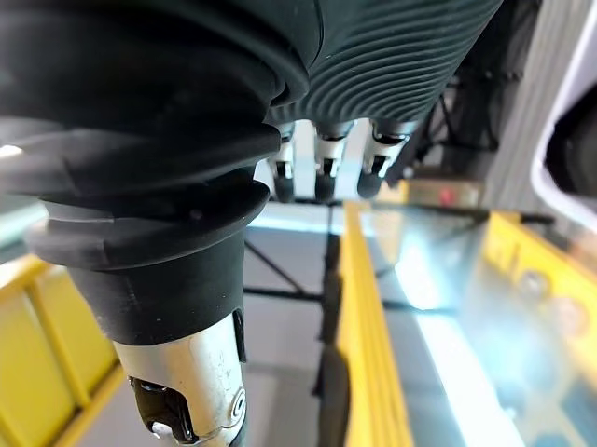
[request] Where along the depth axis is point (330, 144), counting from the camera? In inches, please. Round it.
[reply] 7 in
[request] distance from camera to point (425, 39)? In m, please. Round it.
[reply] 0.07 m
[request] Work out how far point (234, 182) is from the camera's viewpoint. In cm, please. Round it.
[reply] 7 cm
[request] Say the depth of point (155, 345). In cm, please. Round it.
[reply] 7 cm
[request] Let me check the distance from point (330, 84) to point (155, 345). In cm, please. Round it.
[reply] 9 cm
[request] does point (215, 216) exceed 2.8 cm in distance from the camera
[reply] Yes
